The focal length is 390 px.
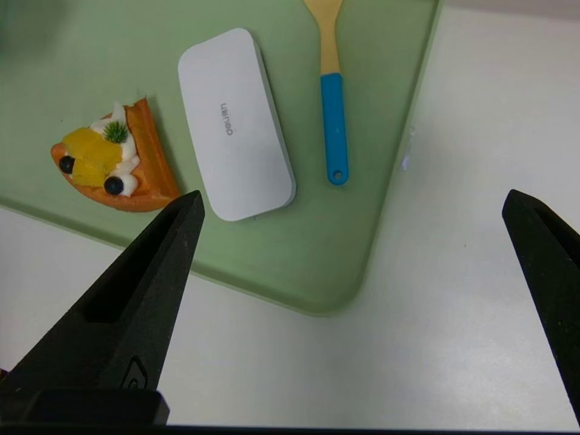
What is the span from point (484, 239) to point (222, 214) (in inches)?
6.96

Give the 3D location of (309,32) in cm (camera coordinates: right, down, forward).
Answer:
(1.5, -13.6, 28.8)

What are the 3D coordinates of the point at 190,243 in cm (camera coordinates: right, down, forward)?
(-2.8, 0.7, 11.2)

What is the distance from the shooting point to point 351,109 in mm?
277

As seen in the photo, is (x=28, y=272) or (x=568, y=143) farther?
(x=28, y=272)

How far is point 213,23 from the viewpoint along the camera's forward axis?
0.313 m

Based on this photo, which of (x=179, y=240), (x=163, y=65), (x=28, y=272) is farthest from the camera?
(x=28, y=272)

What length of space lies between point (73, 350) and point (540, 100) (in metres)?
0.280

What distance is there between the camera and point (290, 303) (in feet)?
0.943

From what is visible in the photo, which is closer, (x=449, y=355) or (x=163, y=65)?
(x=449, y=355)

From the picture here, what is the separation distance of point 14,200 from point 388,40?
0.350 metres

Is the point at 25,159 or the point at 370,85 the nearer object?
the point at 370,85

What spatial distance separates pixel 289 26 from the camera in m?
0.293

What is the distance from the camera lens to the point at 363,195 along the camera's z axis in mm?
272

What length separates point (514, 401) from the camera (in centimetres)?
24.0

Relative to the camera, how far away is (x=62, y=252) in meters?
0.353

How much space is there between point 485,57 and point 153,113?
0.828ft

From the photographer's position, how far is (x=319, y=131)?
0.931 ft

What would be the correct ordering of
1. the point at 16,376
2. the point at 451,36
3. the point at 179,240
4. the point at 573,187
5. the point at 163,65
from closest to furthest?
the point at 16,376
the point at 179,240
the point at 573,187
the point at 451,36
the point at 163,65

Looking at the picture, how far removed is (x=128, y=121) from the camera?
0.958 feet

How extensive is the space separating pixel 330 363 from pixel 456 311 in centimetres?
9.5

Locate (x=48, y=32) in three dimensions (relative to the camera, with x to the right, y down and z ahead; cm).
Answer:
(-21.4, -16.5, 36.4)

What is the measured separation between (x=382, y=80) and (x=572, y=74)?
120 mm
